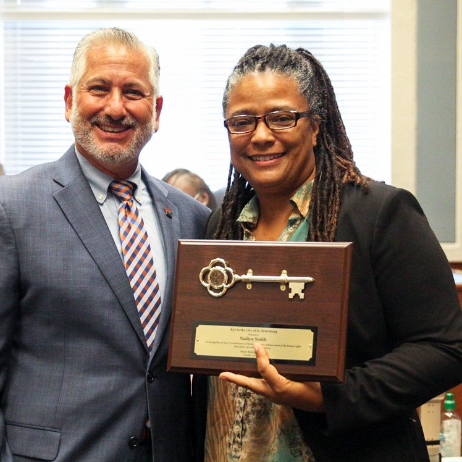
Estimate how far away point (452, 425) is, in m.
2.58
